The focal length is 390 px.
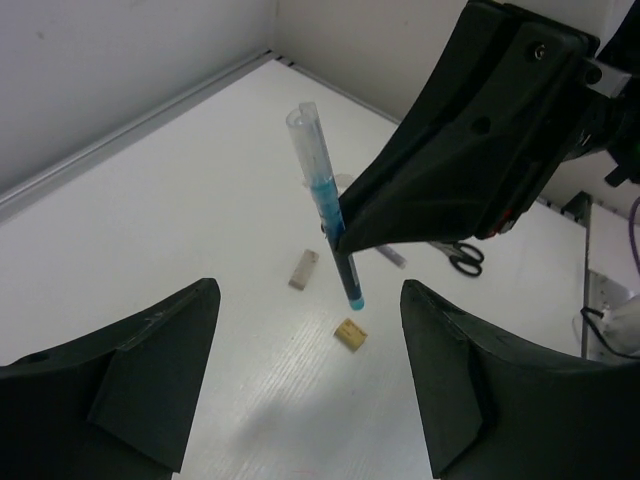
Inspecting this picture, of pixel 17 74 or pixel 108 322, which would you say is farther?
pixel 17 74

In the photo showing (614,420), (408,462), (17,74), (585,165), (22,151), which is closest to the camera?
(614,420)

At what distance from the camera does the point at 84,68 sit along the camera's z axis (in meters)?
0.51

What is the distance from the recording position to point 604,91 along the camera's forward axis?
0.15 metres

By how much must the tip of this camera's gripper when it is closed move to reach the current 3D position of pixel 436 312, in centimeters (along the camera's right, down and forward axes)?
(3.7, 0.2, -4.3)

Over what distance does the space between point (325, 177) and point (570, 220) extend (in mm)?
746

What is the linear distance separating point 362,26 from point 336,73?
0.383ft

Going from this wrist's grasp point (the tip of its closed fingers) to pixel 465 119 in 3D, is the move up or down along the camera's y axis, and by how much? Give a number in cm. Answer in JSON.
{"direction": "up", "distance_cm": 7.0}

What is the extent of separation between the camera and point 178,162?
1.836 feet

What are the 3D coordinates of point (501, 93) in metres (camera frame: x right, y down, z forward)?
(0.073, -0.062, 0.159)

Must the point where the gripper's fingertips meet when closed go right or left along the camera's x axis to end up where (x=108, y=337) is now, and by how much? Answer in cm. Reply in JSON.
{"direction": "left", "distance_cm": 4.4}

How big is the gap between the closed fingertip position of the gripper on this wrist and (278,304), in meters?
0.32

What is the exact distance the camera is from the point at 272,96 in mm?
718

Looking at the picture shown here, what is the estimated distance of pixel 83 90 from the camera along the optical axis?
0.53 meters

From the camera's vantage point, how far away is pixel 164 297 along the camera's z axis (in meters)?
0.43

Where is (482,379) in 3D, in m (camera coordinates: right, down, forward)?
(0.031, 0.026, 0.075)

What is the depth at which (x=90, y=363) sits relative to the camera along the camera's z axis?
7.2cm

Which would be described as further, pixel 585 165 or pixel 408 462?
pixel 585 165

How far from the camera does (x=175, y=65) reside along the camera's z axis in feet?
2.14

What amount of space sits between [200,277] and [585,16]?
0.41 m

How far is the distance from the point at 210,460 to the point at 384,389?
194 millimetres

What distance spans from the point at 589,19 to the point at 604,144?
0.312ft

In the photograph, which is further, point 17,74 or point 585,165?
point 585,165

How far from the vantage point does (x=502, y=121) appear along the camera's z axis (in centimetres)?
15.8

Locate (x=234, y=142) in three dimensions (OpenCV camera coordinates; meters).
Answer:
(-0.139, -0.162, 0.616)

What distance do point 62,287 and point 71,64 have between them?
0.29 metres

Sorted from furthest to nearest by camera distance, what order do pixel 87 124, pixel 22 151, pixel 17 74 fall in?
pixel 87 124, pixel 22 151, pixel 17 74
